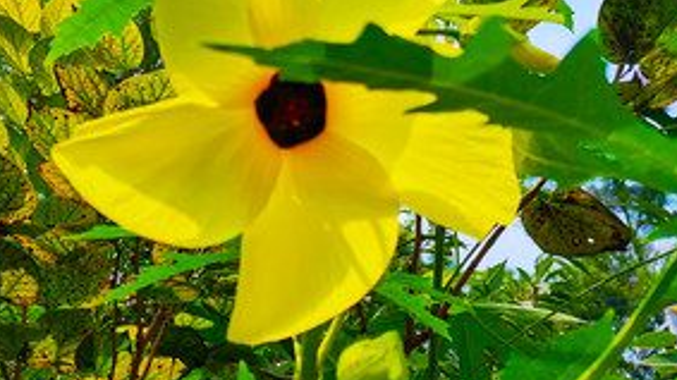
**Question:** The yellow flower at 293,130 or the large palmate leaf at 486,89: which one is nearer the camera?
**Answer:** the large palmate leaf

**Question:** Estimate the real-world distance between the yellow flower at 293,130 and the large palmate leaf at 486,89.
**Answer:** 87 millimeters

